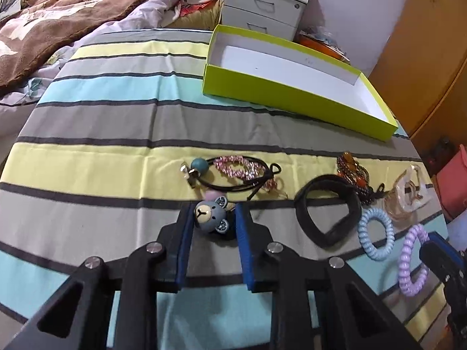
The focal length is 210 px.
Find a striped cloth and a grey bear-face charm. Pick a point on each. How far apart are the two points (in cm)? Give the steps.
Striped cloth: at (92, 182), depth: about 13.3 cm
Grey bear-face charm: at (209, 214), depth: about 11.4 cm
Difference across the image: about 8.9 cm
Depth difference = 13.3 - 11.4 = 1.9 cm
Total distance = sqrt(difference across the image^2 + depth difference^2) = sqrt(8.9^2 + 1.9^2) = 9.1 cm
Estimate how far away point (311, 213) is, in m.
0.147
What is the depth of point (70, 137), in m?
0.152
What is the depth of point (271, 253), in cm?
7.4
